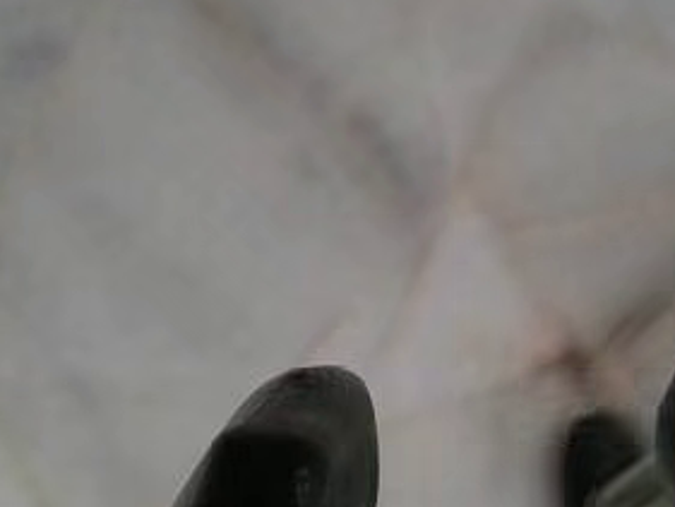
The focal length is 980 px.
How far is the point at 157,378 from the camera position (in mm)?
715

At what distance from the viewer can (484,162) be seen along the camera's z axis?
0.69 meters

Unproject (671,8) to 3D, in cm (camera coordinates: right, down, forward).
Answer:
(23.4, -17.1, 67.2)

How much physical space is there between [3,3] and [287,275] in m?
0.33

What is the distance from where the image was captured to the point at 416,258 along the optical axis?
68.8 centimetres

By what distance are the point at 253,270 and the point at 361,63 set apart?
167 mm

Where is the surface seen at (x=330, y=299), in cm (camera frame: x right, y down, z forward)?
(-0.3, 3.4, 69.7)

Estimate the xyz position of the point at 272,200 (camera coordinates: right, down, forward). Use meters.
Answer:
(-0.044, -0.036, 0.715)

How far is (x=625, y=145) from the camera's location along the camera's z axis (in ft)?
2.19

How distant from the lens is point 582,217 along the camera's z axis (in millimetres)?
667

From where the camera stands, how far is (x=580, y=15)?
0.69 meters

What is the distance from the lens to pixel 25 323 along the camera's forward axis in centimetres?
74.9

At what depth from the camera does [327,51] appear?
2.364ft

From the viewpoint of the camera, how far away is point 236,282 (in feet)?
2.34

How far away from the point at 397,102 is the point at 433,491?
10.90 inches

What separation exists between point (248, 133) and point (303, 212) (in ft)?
0.24
